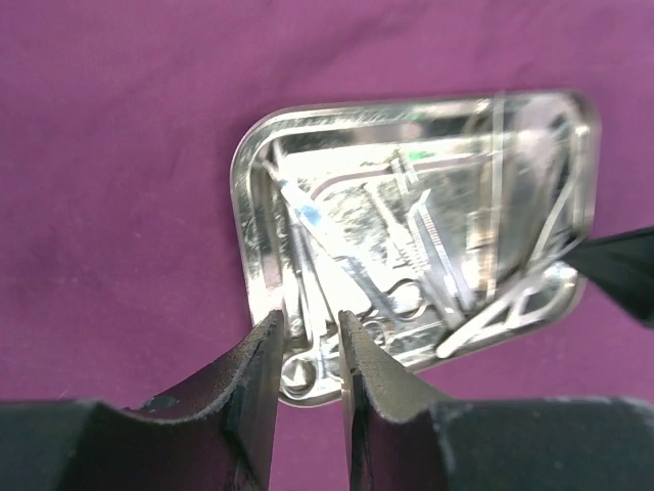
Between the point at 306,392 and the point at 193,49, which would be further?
the point at 306,392

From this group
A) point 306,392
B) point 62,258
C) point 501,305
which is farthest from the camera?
point 501,305

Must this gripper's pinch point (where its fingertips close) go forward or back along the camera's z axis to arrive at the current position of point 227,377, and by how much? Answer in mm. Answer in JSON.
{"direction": "back", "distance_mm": 63}

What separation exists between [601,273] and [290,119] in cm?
22.5

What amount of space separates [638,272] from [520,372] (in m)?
0.113

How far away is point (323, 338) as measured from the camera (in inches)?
9.13

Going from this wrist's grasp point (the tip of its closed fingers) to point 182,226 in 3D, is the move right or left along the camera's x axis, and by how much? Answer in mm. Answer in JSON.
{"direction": "left", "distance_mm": 65}

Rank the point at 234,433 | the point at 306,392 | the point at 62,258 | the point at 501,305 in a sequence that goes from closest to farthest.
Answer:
the point at 234,433 < the point at 62,258 < the point at 306,392 < the point at 501,305

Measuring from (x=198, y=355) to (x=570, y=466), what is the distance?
0.204m

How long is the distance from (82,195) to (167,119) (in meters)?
0.051

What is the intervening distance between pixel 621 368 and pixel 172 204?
40.3 cm

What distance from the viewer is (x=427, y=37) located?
218 millimetres

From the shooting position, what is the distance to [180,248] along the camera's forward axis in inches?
7.66

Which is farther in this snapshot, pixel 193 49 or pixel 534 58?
pixel 534 58

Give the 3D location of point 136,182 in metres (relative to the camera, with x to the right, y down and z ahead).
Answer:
(-0.090, -0.030, 0.181)

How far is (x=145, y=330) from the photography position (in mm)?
197

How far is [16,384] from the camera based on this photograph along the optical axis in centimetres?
18.2

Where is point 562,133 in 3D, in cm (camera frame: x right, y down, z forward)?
(15.6, -7.8, 26.8)

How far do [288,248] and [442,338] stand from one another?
0.126 meters

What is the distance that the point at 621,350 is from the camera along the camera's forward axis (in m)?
0.354

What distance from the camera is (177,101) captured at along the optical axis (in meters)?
0.180

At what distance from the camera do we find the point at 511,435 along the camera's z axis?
0.104ft

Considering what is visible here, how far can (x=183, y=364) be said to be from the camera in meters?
0.207

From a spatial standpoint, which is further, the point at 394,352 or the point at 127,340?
the point at 394,352

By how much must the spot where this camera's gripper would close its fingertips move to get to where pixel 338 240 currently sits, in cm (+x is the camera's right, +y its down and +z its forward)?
(1.1, -2.9, 7.5)

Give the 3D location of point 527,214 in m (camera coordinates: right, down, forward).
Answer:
(0.133, -0.024, 0.272)

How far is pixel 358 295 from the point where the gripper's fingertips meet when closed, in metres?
0.091
